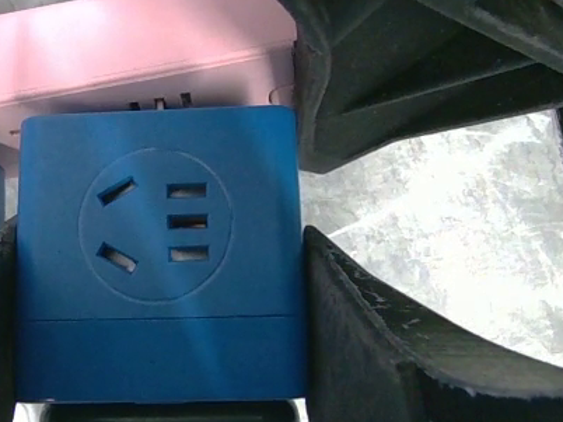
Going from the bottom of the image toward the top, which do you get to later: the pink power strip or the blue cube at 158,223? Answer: the pink power strip
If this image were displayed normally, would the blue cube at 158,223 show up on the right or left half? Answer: left
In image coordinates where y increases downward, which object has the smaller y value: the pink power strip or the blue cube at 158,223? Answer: the pink power strip
